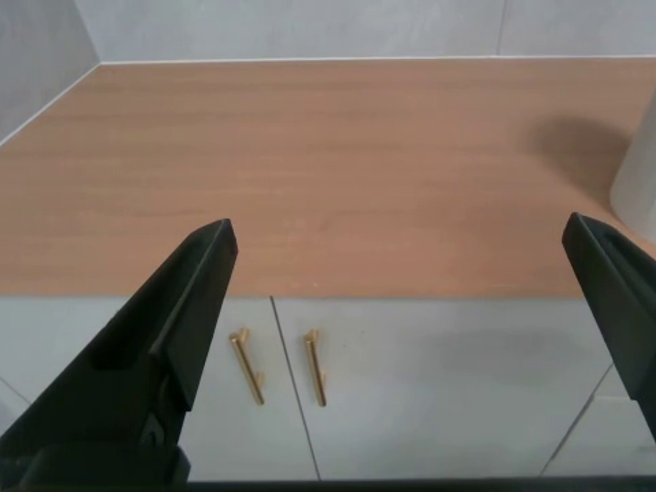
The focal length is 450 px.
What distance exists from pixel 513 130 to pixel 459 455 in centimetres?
57.3

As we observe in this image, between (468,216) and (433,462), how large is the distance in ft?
1.79

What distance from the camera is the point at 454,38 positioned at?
2.752ft

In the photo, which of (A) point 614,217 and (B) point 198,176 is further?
(B) point 198,176

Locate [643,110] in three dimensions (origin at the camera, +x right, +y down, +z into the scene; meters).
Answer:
(0.506, -0.219, 0.664)

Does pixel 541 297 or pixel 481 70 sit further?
pixel 481 70

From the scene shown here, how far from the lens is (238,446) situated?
792mm

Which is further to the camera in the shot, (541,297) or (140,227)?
(140,227)

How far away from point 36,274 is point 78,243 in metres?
0.05

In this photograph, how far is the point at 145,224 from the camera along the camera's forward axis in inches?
20.78

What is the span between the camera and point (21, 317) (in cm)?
51.3

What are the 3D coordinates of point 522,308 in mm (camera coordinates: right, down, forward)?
(203, 64, 442)

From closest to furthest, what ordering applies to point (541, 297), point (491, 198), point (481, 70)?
1. point (541, 297)
2. point (491, 198)
3. point (481, 70)

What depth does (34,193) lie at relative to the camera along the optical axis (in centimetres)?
59.5

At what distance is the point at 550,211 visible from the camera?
0.49 m

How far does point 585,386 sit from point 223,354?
1.569ft

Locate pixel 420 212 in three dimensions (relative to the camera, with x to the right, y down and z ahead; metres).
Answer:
(0.108, -0.039, 0.509)

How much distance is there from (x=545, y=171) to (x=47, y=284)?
590 millimetres

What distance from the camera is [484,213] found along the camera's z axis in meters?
0.50

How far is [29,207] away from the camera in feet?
1.88

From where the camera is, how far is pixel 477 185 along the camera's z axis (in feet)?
1.77

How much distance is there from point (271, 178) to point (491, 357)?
1.164 feet

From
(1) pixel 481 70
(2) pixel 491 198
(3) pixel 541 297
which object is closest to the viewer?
(3) pixel 541 297
